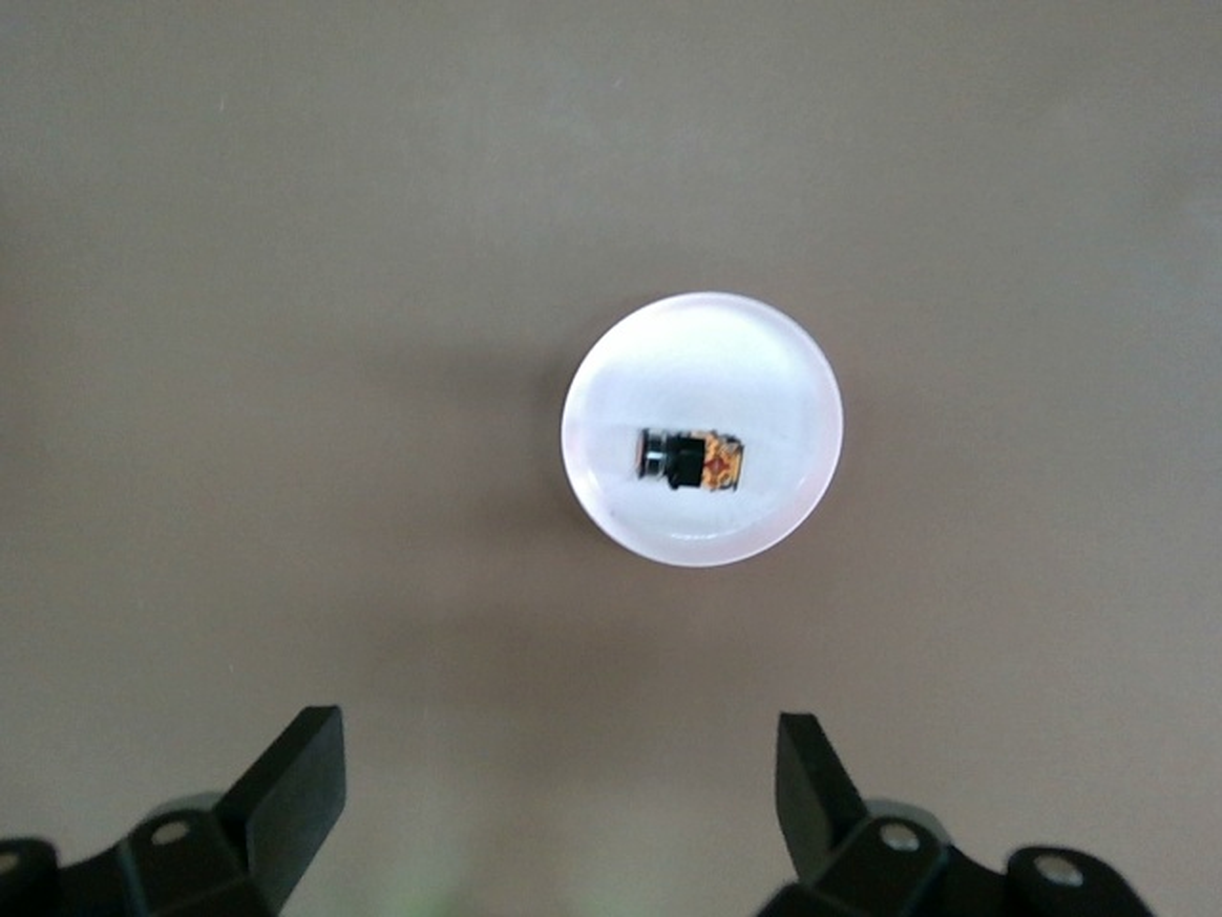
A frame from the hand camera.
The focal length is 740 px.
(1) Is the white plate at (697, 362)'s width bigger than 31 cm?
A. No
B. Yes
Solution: A
